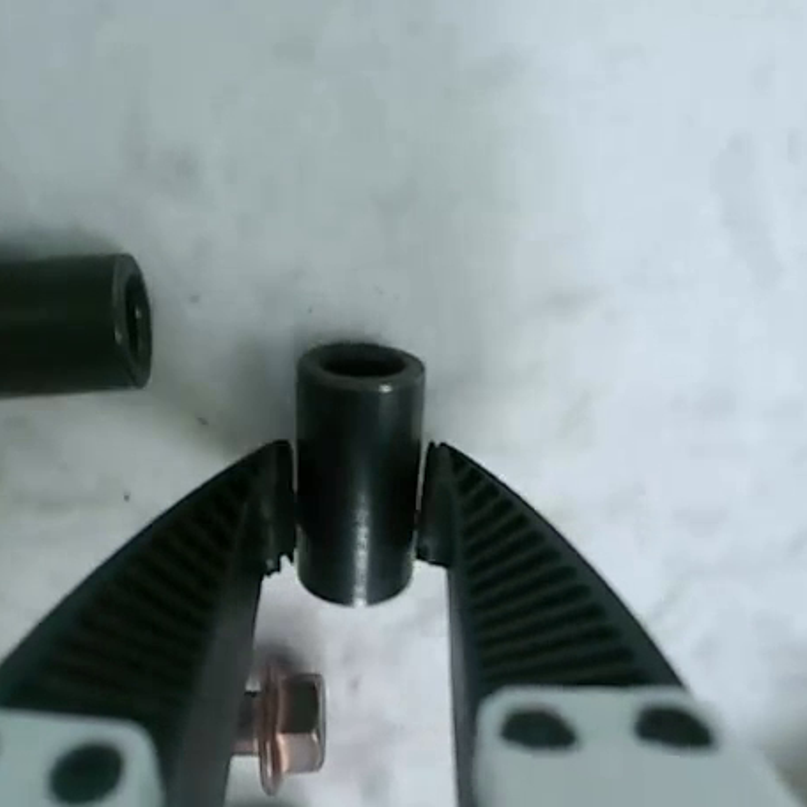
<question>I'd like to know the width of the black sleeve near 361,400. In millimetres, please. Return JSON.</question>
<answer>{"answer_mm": 19}</answer>
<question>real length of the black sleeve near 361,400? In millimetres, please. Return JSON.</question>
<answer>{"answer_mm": 43}</answer>
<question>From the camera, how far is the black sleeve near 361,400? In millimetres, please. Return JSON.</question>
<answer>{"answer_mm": 116}</answer>
